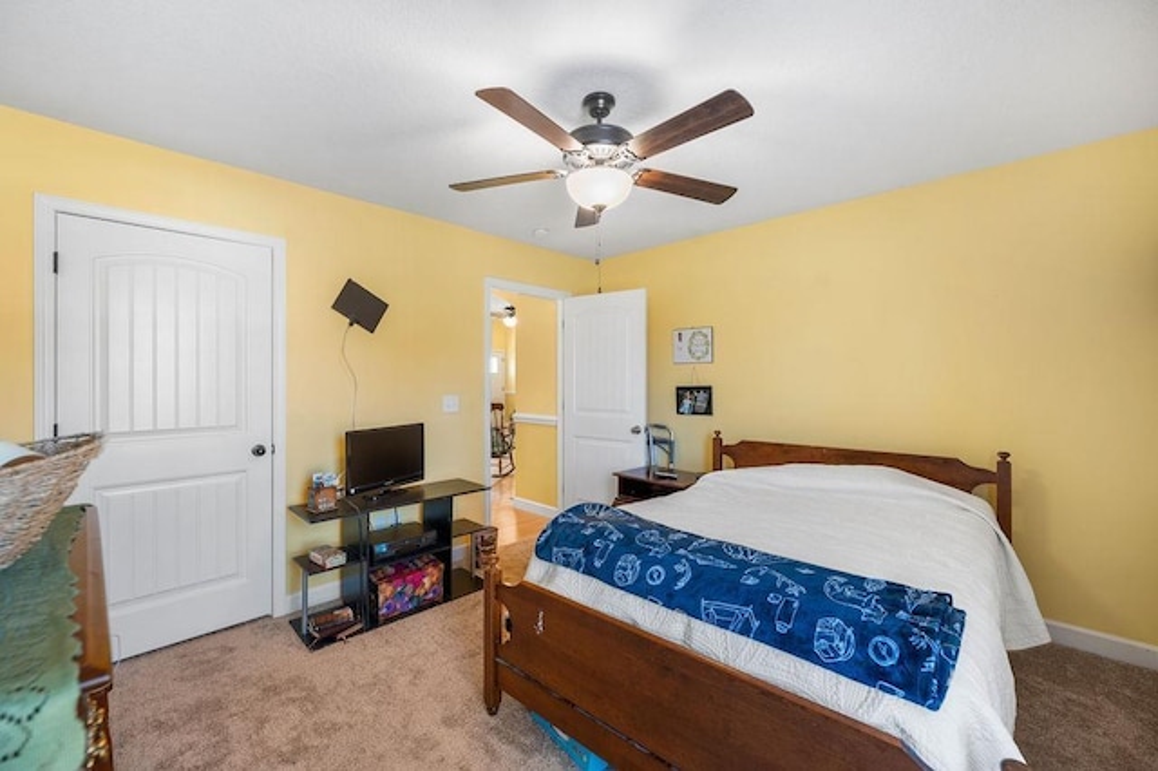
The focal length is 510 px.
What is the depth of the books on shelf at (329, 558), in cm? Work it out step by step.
Opposite edges: (307, 556), (346, 556)
Real size ~ 21.3 cm
Apparent size = 346 - 307 = 39 px
Distance from the camera = focal length * real size / apparent size = 510 * 21.3 / 39 = 278.5 cm
